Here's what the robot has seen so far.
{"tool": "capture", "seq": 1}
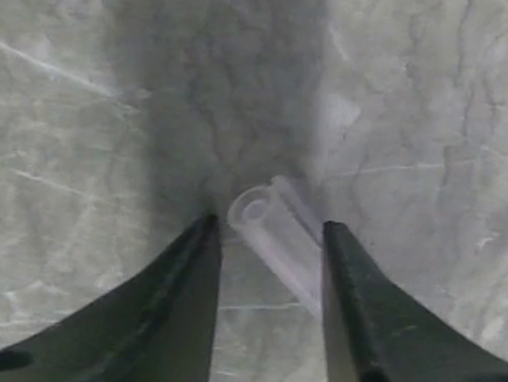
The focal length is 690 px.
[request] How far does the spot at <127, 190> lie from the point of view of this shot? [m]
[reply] 0.143 m from the camera.
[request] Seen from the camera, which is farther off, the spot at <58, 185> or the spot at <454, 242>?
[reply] I'd go with the spot at <454, 242>.
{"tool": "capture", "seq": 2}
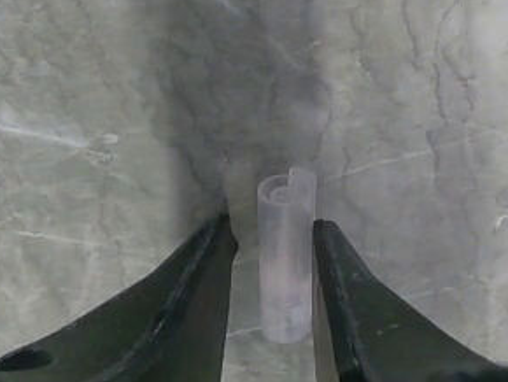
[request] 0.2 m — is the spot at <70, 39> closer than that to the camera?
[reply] Yep
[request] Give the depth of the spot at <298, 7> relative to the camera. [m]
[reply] Roughly 0.126 m from the viewpoint.
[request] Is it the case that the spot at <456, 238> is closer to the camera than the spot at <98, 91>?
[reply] Nope
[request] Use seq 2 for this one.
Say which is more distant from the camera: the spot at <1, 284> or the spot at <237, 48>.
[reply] The spot at <1, 284>, I'd say.
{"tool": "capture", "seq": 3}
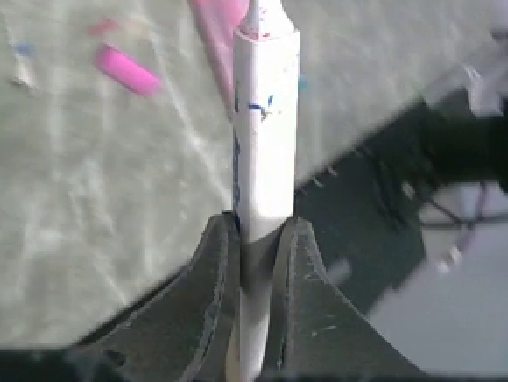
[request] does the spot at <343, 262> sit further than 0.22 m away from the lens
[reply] Yep
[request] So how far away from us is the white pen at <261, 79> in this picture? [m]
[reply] The depth is 0.124 m.
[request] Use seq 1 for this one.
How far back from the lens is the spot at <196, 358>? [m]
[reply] Depth: 0.140 m.
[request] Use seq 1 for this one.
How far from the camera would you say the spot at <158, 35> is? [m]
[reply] It's about 0.123 m away.
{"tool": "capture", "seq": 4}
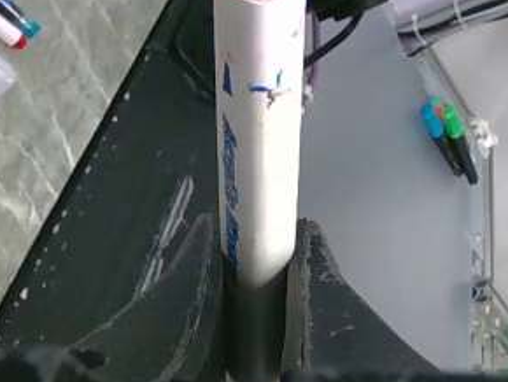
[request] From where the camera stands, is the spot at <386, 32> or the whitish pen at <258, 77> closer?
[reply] The whitish pen at <258, 77> is closest.
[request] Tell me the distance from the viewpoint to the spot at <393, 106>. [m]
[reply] Depth: 0.753 m.
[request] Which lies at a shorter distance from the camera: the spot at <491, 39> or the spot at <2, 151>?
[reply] The spot at <2, 151>.
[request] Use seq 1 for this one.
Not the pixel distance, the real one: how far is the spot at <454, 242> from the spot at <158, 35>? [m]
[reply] About 0.090 m.
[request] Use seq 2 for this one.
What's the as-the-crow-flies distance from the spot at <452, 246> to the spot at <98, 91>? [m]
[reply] Close to 0.091 m.
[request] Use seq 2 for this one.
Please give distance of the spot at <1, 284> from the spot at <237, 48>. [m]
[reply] I'd say 0.075 m.
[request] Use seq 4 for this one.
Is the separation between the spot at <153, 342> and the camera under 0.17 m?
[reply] Yep
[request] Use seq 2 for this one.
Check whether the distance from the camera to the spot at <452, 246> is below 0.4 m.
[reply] Yep
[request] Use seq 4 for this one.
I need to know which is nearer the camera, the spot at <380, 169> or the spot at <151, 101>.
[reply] Going with the spot at <151, 101>.
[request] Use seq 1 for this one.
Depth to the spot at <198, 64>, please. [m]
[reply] Estimated at 0.127 m.
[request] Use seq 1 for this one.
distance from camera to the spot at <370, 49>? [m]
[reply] About 0.130 m.
